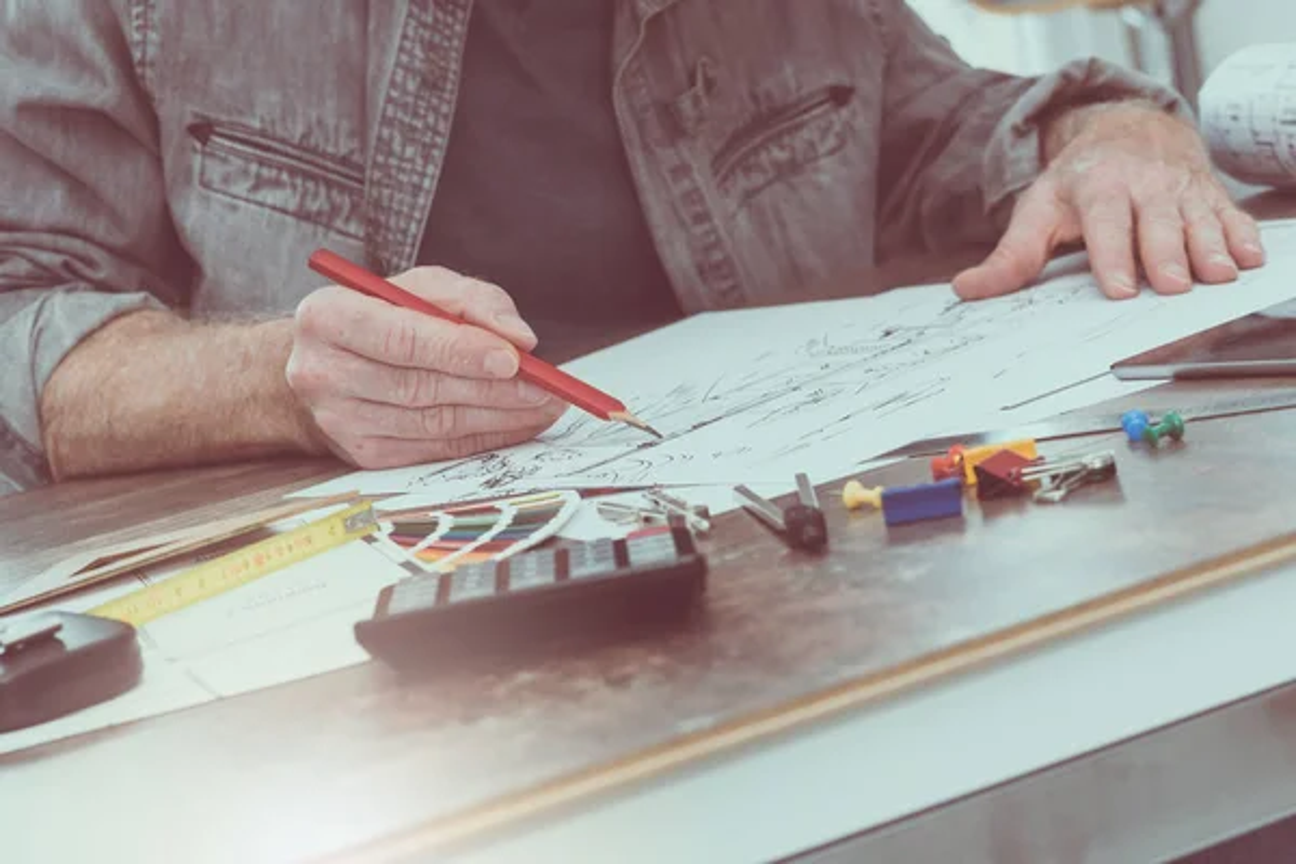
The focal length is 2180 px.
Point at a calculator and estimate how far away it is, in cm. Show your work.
Position in the image: (536, 597)
Edges: (355, 631), (705, 567)
Apparent size = √((705 − 355)² + (631 − 567)²) = 356 px
Physical size ≈ 11.5 cm
Depth = focal length × physical size / apparent size = 2180 × 11.5 / 356 = 70.4 cm
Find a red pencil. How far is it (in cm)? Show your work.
Position in the image: (528, 361)
Edges: (316, 253), (657, 435)
Apparent size = √((657 − 316)² + (435 − 253)²) = 387 px
Physical size ≈ 17.4 cm
Depth = focal length × physical size / apparent size = 2180 × 17.4 / 387 = 98.0 cm
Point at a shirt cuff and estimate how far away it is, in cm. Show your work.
Position in the image: (1046, 100)
Edges: (983, 171), (1137, 72)
Apparent size = √((1137 − 983)² + (171 − 72)²) = 183 px
Physical size ≈ 11.5 cm
Depth = focal length × physical size / apparent size = 2180 × 11.5 / 183 = 137.0 cm
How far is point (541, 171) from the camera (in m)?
1.44
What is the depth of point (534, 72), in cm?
143.2
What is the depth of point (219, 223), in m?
1.37
